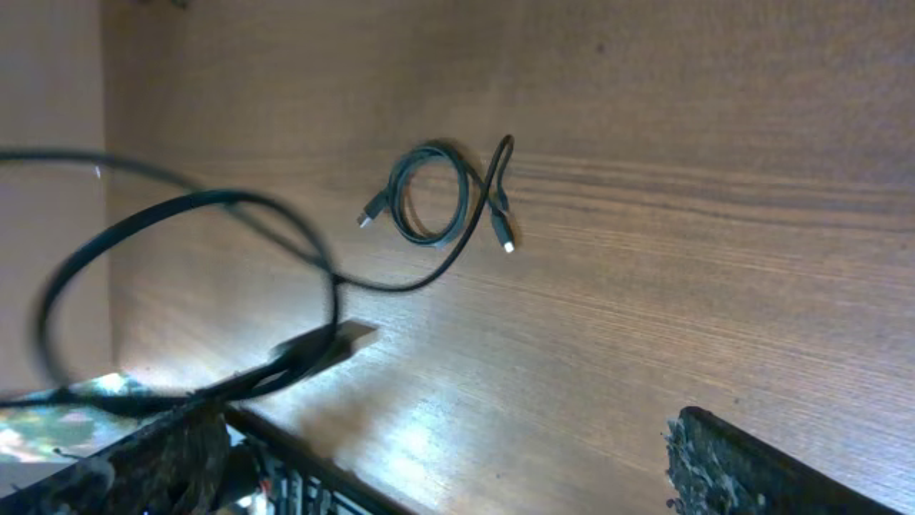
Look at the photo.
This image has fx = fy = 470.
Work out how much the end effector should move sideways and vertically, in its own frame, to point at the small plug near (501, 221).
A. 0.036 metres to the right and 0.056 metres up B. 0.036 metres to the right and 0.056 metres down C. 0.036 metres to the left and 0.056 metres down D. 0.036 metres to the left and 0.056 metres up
B
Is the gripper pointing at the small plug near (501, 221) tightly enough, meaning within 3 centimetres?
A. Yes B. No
B
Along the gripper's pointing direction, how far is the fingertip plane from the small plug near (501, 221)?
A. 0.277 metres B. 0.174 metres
A
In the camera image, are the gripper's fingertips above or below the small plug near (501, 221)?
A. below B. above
A
